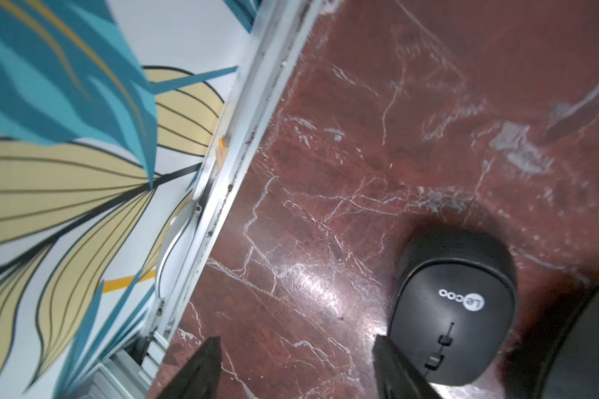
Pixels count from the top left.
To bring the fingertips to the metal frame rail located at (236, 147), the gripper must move fifty-one millimetres to the left, forty-one millimetres up and one hundred forty-five millimetres forward.
